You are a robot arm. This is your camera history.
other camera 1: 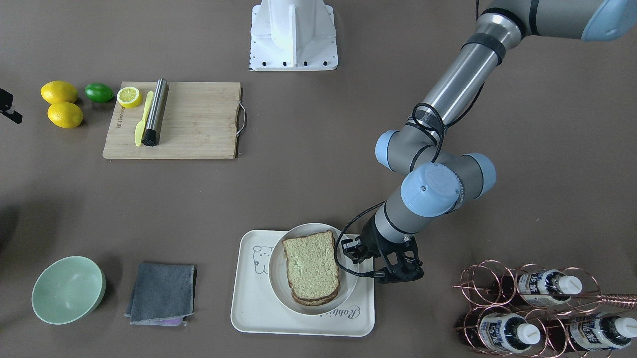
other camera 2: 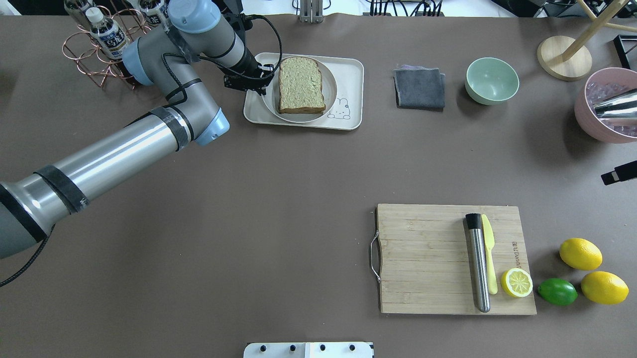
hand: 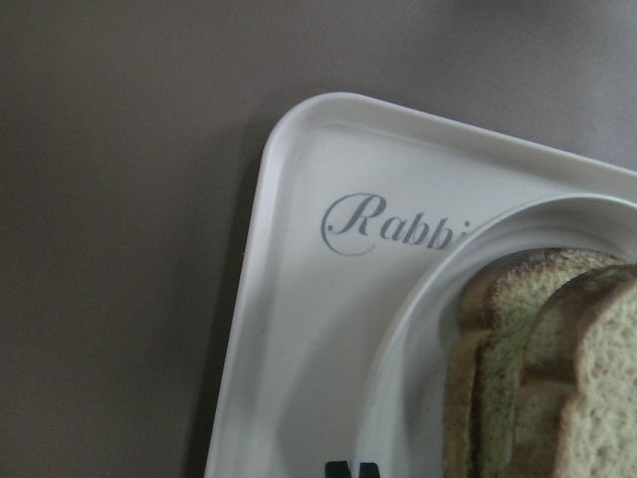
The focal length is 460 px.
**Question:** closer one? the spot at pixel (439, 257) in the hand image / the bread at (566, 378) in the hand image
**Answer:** The bread at (566, 378) in the hand image

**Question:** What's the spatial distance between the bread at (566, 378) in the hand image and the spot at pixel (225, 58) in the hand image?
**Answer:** 17.4 cm

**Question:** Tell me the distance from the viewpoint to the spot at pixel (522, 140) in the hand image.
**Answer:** 22.1 cm

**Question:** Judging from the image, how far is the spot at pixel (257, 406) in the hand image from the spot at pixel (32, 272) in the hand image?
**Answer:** 9.8 cm

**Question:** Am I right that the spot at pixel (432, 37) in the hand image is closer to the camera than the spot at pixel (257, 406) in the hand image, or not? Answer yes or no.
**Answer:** No

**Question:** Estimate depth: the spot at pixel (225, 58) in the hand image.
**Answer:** 19.5 cm

